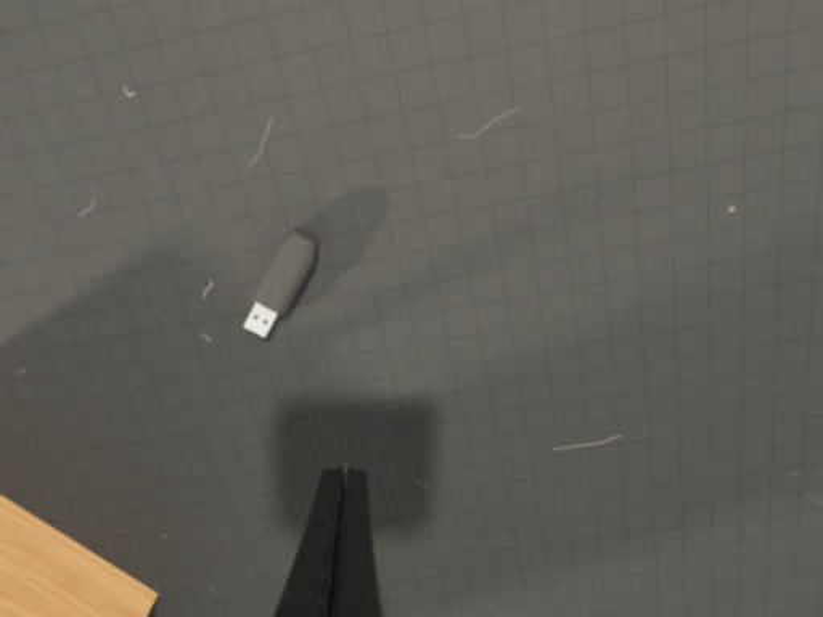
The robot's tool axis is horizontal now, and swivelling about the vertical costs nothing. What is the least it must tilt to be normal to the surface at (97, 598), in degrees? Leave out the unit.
0
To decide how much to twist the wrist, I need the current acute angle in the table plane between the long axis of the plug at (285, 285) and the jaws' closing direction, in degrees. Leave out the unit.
62
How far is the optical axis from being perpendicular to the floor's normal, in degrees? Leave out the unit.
66
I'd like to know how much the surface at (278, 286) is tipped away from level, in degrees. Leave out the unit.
1
